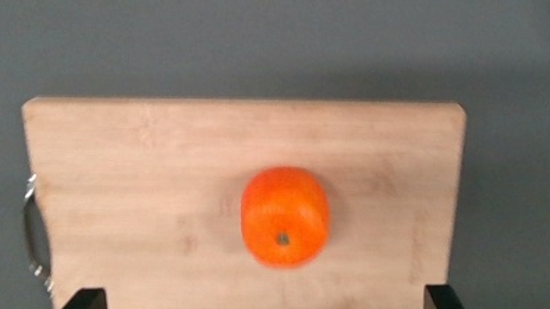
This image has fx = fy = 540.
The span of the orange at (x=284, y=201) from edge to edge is 6 cm.
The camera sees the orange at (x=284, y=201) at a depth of 37 cm.
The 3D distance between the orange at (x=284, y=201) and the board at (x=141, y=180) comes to 12 cm.
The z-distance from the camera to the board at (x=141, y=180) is 42 cm.
